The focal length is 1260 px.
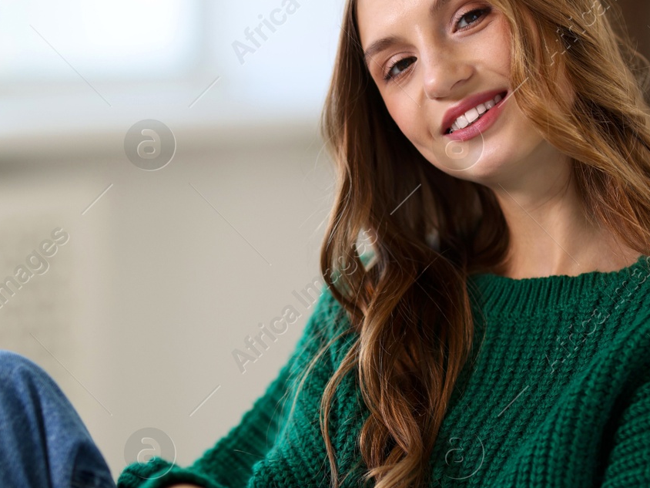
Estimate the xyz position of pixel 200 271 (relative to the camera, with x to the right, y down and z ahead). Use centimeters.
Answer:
(-27, 6, 272)

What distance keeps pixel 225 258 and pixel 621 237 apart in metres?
1.73

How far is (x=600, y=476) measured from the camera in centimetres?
101

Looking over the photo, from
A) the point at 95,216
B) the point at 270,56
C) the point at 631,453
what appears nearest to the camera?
the point at 631,453

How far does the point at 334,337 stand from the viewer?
47.3 inches

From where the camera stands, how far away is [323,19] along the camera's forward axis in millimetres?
2889

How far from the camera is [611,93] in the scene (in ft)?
3.65

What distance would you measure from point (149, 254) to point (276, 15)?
679 mm

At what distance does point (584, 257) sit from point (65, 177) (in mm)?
1545

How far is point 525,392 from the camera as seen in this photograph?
1070mm

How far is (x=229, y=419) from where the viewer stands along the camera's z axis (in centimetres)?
282

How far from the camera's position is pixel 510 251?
1213mm

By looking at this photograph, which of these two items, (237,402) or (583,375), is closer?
(583,375)

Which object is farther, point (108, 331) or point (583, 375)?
point (108, 331)

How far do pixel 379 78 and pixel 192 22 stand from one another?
1861 millimetres

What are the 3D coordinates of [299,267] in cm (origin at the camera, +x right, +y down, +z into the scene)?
(-6, 6, 293)

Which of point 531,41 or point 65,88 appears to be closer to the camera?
point 531,41

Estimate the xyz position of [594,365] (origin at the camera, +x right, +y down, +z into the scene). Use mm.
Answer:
(219, 99, 1022)

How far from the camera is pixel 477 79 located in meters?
1.10

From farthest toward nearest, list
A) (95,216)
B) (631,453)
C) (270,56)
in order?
(270,56), (95,216), (631,453)

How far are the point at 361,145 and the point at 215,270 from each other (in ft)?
5.02

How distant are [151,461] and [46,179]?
1.49 m

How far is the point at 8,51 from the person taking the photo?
2.61m
